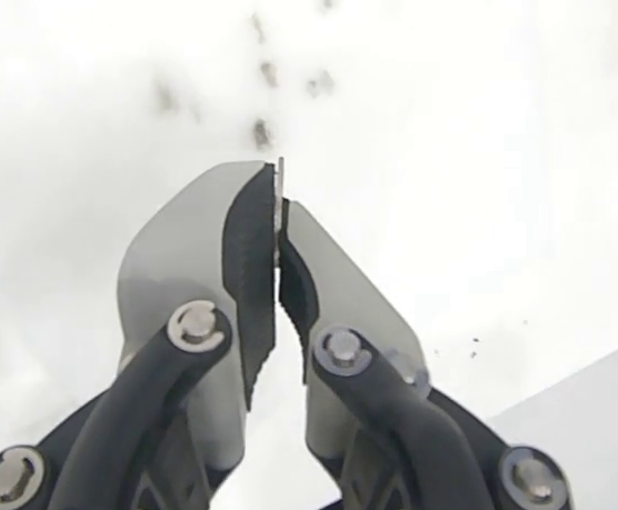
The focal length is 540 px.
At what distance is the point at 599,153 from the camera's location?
0.807 feet

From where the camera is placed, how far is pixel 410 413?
81 millimetres

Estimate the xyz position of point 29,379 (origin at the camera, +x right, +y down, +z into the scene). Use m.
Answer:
(-0.093, 0.042, 0.175)

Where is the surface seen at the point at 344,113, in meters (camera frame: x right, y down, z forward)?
(0.012, -0.047, 0.175)

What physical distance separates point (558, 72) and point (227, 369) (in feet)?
0.626

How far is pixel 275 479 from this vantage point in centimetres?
25.9

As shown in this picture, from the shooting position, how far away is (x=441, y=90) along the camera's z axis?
0.188m

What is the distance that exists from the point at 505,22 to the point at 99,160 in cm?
14.8

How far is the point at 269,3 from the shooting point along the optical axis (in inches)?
5.79

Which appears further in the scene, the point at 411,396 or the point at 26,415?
the point at 26,415

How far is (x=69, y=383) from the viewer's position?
183 mm

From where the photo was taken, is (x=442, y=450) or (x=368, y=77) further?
(x=368, y=77)

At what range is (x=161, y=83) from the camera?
14.5 centimetres

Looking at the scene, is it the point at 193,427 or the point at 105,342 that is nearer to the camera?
the point at 193,427

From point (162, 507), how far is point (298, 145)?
0.396 feet

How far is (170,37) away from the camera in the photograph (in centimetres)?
14.0

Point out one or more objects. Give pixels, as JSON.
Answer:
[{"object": "thin metal key", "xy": [280, 181]}]

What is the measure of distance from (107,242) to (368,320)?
0.322 feet
